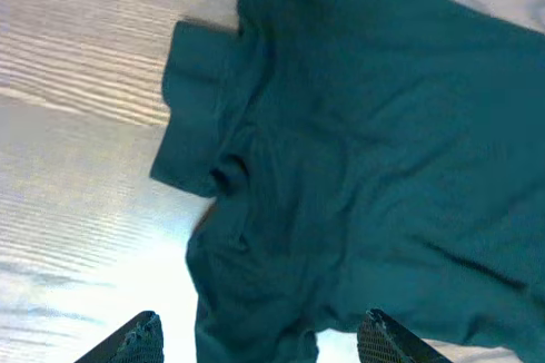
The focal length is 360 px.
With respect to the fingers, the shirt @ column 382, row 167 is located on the right.
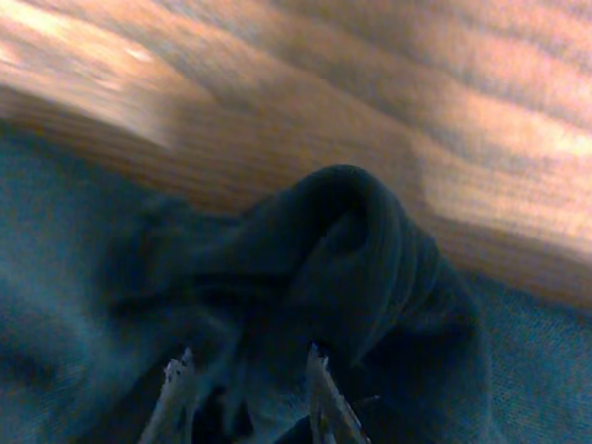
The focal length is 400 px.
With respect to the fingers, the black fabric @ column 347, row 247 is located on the right.
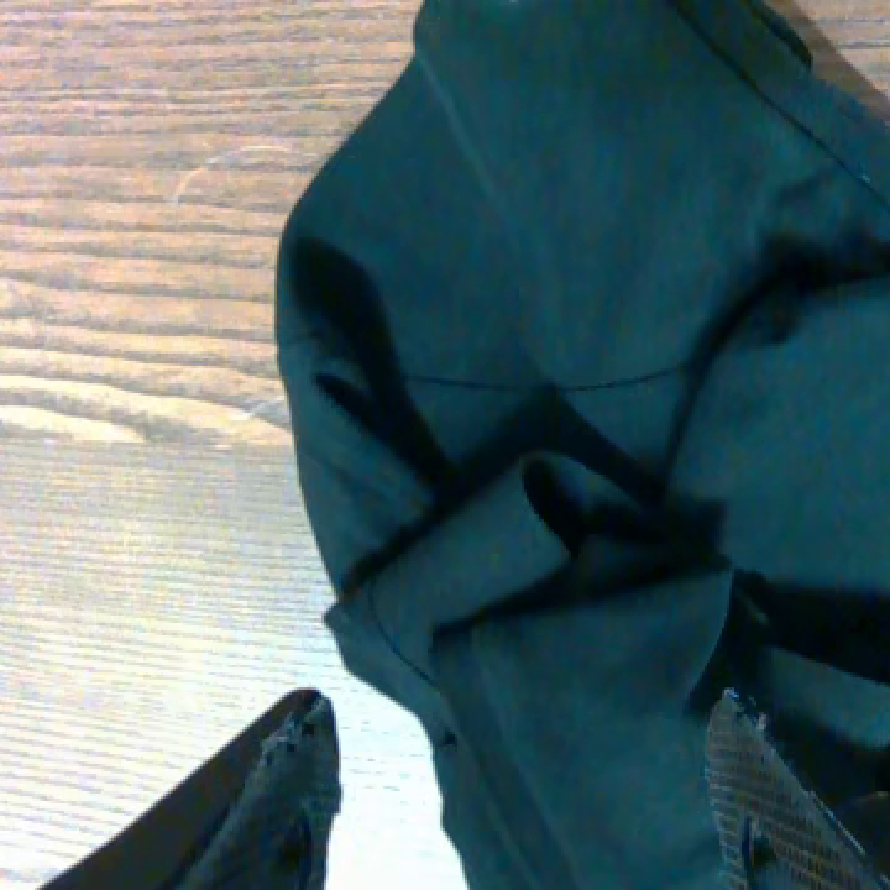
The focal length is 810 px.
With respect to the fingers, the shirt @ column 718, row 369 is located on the right.
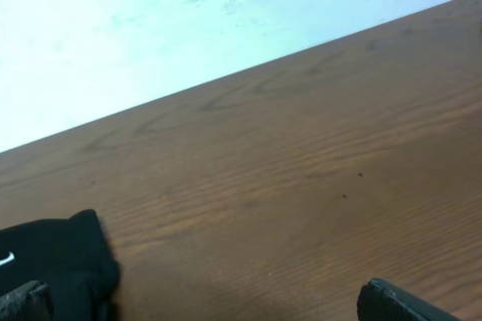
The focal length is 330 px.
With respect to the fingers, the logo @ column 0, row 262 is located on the left.
